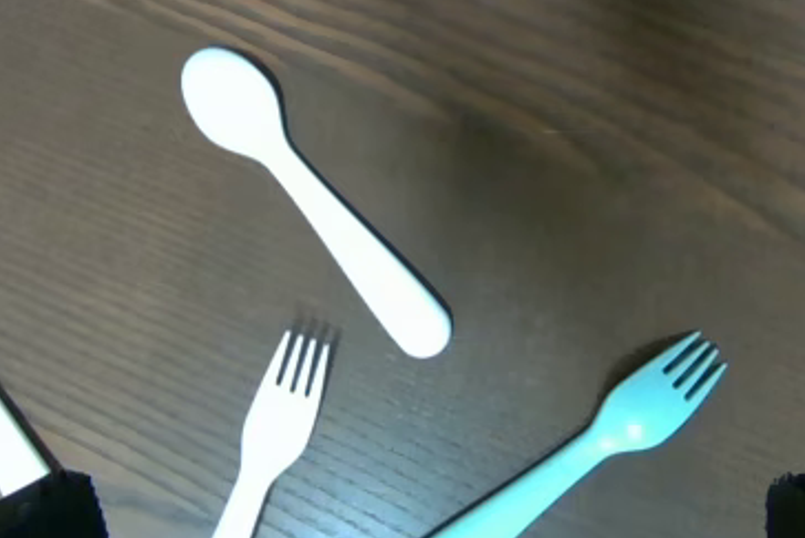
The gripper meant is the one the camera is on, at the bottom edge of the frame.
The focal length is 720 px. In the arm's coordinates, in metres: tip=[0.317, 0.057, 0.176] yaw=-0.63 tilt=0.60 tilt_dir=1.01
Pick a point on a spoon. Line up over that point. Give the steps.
Spoon: pixel (231, 94)
Spot straight below the gripper: (444, 412)
Offset right in the image ~ -0.089 m
Offset up in the image ~ 0.128 m
Image right, in the arm's axes = (cos(yaw), sin(yaw)) = (cos(-0.63), sin(-0.63)) = (0.808, -0.589)
Image up, in the arm's axes = (-sin(yaw), cos(yaw)) = (0.589, 0.808)
Move = offset right * image right + offset up * image up = -0.089 * (0.808, -0.589) + 0.128 * (0.589, 0.808) = (0.003, 0.156) m
New position = tip + move = (0.317, 0.057) + (0.003, 0.156) = (0.320, 0.213) m
Length of the move = sqrt(0.003**2 + 0.156**2) = 0.156 m
Lined up before moving (within 0.02 m)? 0.156 >= 0.02, so no
